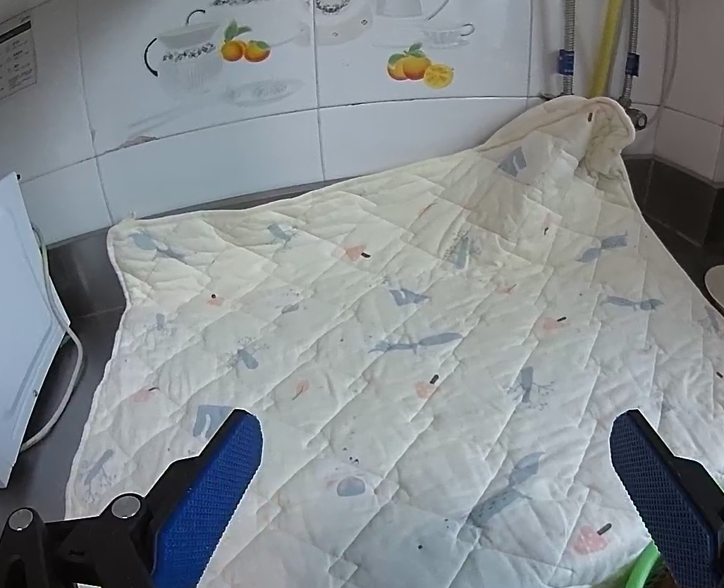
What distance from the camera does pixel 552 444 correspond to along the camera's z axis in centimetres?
33.5

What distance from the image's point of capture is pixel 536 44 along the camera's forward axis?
55.6cm

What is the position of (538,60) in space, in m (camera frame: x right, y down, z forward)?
(0.263, -0.372, 0.572)

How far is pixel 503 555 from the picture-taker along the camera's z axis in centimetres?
26.0

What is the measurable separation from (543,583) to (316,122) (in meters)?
0.583

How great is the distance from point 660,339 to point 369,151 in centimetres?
46.5

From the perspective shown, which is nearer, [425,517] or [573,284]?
[425,517]

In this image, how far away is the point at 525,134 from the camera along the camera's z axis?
0.563 m

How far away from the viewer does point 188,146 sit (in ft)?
1.772

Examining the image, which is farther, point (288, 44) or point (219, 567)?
point (288, 44)

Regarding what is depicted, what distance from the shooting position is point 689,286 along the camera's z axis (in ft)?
1.538

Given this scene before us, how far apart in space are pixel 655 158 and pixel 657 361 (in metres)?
0.520

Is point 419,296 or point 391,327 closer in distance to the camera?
point 391,327

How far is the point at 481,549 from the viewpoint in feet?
0.875

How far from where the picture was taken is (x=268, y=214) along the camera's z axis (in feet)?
1.876

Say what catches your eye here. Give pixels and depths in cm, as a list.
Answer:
- cream quilted cloth [433, 344]: 46.6 cm

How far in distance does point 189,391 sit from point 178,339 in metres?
0.101

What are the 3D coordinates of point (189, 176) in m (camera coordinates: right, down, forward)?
(-0.246, -0.161, 0.562)
